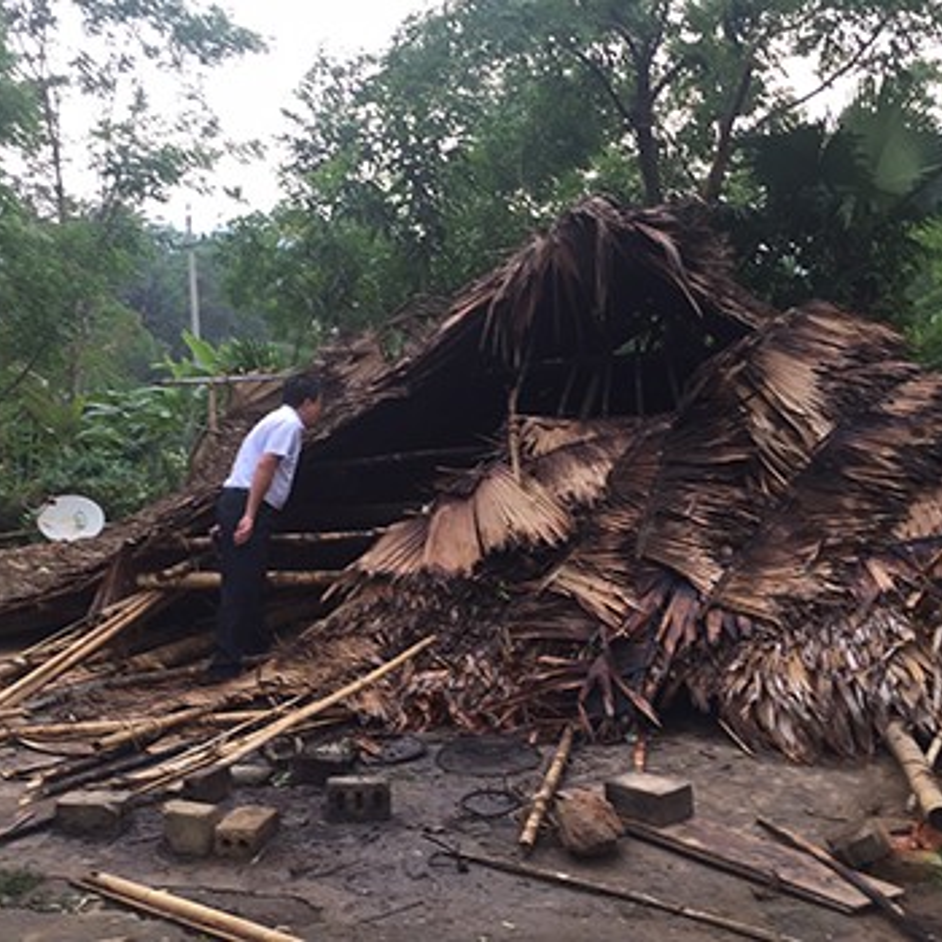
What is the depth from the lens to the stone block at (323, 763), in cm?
389.8
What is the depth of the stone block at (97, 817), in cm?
349.4
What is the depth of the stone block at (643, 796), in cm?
341.2
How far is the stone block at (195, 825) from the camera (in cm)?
327.5
